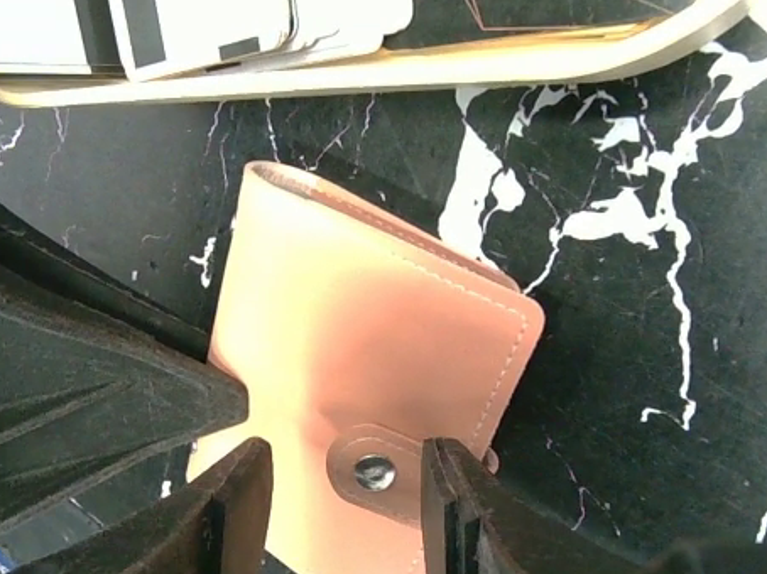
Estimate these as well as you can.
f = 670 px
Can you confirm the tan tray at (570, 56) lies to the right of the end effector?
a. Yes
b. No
a

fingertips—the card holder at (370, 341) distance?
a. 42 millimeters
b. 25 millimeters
b

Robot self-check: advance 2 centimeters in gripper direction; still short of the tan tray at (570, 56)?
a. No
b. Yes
a

